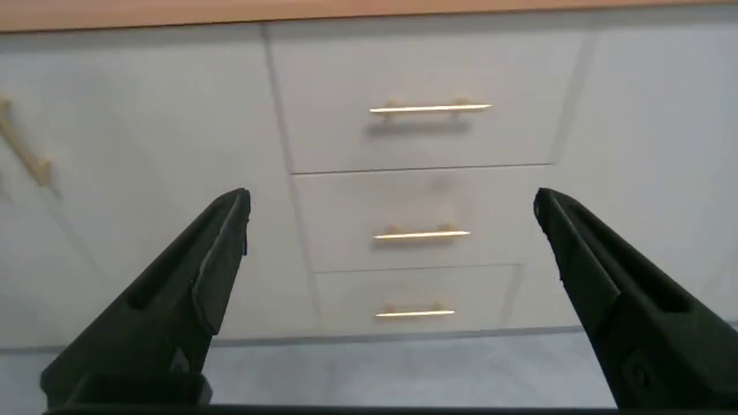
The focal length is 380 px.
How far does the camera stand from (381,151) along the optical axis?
56.6 centimetres

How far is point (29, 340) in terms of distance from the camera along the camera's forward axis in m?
0.848

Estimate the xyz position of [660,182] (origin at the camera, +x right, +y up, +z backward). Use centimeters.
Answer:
(49.9, 3.9, -63.9)

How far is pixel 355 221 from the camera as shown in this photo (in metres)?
0.653

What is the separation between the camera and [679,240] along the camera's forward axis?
73.4cm

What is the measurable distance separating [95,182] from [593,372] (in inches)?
41.86

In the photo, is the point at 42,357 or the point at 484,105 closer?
the point at 484,105

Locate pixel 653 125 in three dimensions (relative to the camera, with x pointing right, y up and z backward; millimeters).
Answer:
(435, 123, -570)

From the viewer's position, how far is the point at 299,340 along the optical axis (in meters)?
0.945

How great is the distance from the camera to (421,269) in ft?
2.427

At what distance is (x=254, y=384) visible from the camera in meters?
0.866

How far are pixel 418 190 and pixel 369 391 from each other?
502mm

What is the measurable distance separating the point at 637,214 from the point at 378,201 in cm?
47.7

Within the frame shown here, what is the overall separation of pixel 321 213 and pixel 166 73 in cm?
30.1

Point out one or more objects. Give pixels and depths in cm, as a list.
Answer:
- drawer handle (429, 110): 50.3 cm
- drawers (429, 150): 57.0 cm

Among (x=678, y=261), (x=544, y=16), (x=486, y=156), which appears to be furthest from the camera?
(x=678, y=261)

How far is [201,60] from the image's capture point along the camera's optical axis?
46.9 centimetres

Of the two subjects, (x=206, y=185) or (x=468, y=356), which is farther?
(x=468, y=356)
